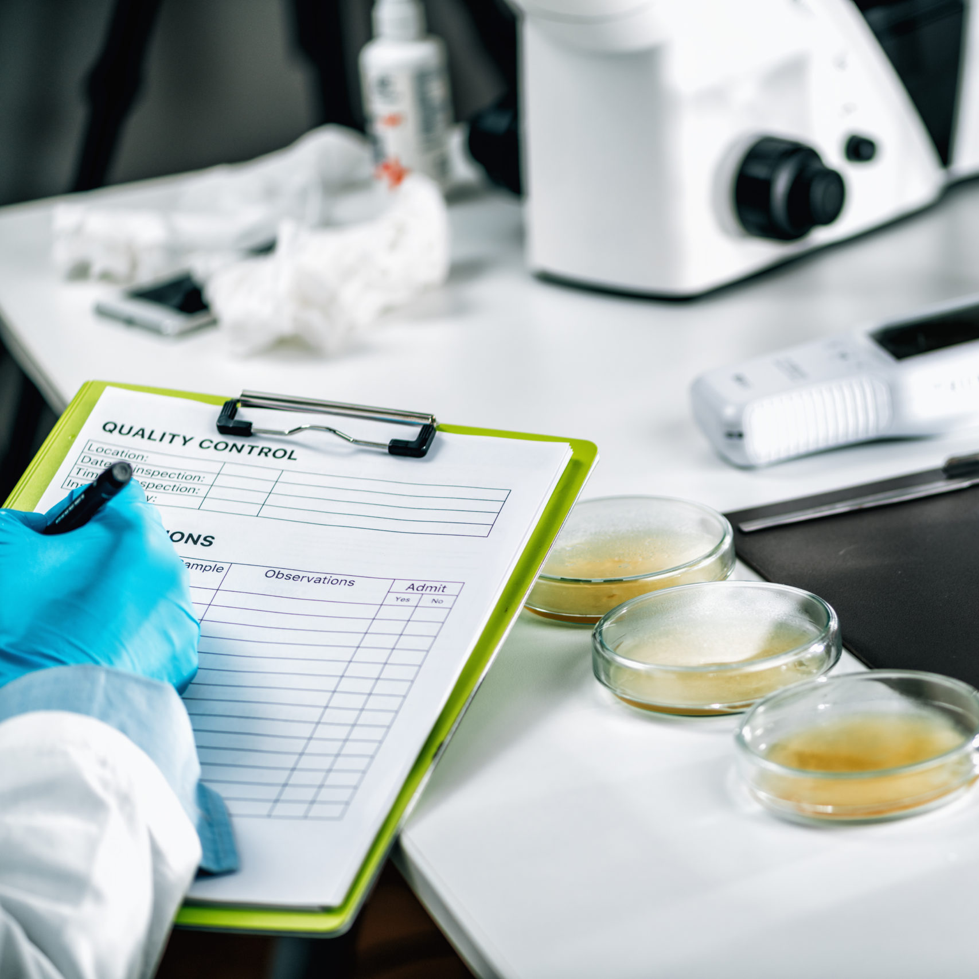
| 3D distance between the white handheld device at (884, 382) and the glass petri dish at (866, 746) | 272 millimetres |
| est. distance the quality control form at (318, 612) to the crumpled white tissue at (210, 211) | 588 millimetres |
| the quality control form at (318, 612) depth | 904 millimetres |
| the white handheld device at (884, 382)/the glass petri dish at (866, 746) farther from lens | the white handheld device |
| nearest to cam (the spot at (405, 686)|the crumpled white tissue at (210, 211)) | the spot at (405, 686) |
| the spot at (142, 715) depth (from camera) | 824 millimetres |
